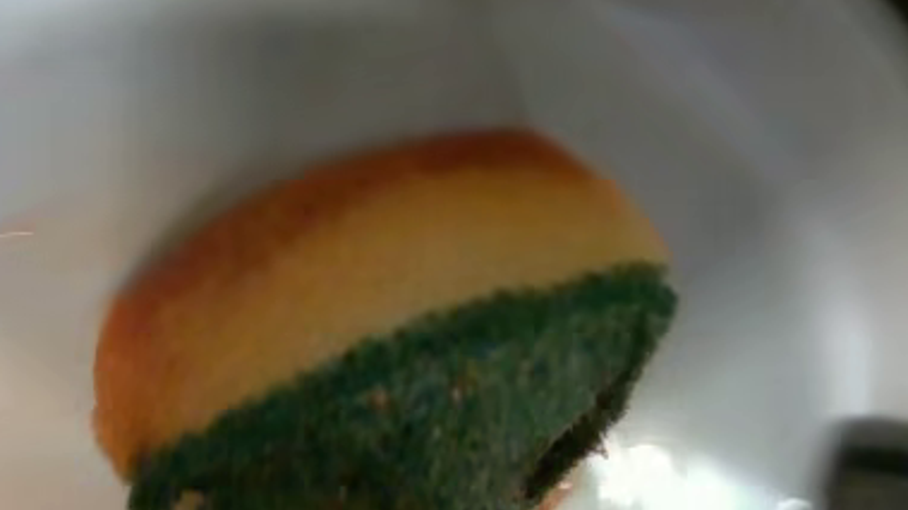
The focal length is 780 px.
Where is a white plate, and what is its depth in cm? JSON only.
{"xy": [22, 56], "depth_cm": 7.3}
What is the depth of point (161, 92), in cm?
7.8
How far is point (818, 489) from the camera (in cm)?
12.6
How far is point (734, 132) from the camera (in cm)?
10.2
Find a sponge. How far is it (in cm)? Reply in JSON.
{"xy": [374, 350], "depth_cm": 7.8}
